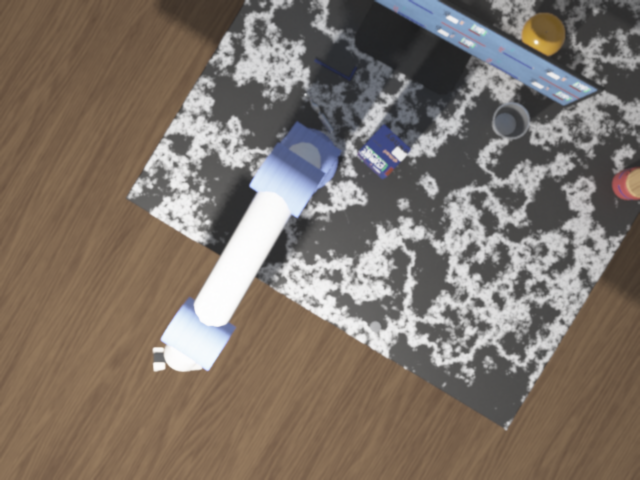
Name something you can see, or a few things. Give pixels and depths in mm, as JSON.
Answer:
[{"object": "cup", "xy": [511, 121], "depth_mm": 3127}]

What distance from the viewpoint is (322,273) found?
3.136 m

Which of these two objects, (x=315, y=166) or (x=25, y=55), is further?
(x=25, y=55)

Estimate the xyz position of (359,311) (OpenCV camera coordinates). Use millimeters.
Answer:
(78, 141, 3137)

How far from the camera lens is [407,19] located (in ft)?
10.231

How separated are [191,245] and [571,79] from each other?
4.701 ft

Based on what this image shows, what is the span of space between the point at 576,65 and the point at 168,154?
82.1cm

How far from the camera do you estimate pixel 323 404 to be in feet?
12.668

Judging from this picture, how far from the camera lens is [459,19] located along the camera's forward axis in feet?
8.781

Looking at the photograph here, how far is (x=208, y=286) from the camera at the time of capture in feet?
9.226

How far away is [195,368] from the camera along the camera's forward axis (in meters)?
2.998

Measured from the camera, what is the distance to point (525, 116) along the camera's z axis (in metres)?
3.039

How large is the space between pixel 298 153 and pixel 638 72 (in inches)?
29.16

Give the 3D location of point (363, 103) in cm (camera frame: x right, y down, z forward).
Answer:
(8.6, -26.8, 313.1)

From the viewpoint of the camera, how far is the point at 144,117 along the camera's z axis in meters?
3.851

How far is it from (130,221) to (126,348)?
1.011 ft

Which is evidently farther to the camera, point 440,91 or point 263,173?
point 440,91

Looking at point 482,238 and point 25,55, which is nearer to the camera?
point 482,238
